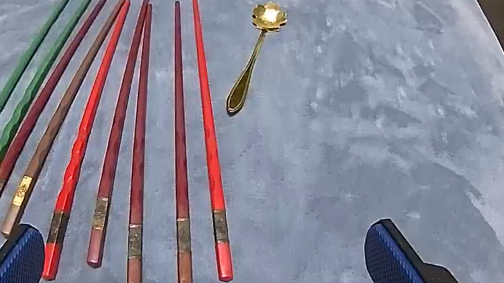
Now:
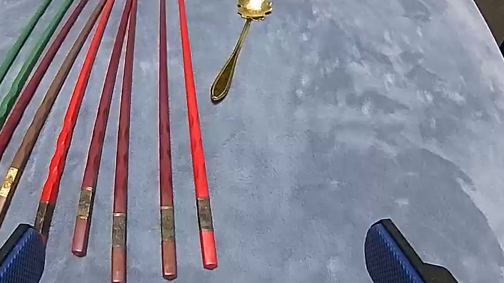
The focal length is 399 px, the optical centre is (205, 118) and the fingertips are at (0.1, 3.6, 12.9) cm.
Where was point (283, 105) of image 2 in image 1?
[299, 117]
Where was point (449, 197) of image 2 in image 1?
[459, 211]
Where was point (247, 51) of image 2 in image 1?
[262, 62]
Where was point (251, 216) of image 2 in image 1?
[267, 227]
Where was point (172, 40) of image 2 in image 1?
[188, 49]
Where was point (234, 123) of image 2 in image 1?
[250, 135]
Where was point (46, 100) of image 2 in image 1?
[60, 107]
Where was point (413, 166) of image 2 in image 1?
[426, 179]
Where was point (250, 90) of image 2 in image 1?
[265, 101]
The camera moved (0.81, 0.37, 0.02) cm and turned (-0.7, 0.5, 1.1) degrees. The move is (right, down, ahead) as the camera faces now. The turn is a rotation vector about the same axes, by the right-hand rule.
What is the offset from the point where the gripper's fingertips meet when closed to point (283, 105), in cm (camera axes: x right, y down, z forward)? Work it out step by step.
In image 1: (299, 117)
Lens distortion: small
Corrected for the turn = (299, 117) rotated by (0.7, -0.5, -1.1) degrees = (295, 110)
Parallax in x = 295 - 283 = 12 px
Pixels from centre = 295 - 205 = 90 px
Depth = (focal length * move right - pixels from centre * move ahead) / parallax = (399 * 0.81 - 90 * 0.02) / 12 = (323.19 - 1.8) / 12 = 321.39 / 12 = 26.8 cm
Right of the camera = (x - centre x) * depth / focal length = (283 - 205) * 26.8 / 399 = 5.2 cm
Down from the camera = (y - centre y) * depth / focal length = (105 - 118) * 26.8 / 399 = -0.9 cm
Offset = (right, down, depth) - fingertips = (5.2, -0.9, 26.8) - (0.1, 3.6, 12.9) = (5.1, -4.5, 13.9) cm
Between the fingers? no
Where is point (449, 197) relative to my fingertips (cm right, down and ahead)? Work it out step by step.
In image 1: (459, 211)
Lens distortion: too large to triangulate
Depth by eye ~ 22.1 cm
Right of the camera ~ 15.9 cm
Down from the camera ~ 5.2 cm
Offset = (right, down, depth) - fingertips = (15.9, 5.2, 22.1) - (0.1, 3.6, 12.9) = (15.8, 1.6, 9.2) cm
Between the fingers? no
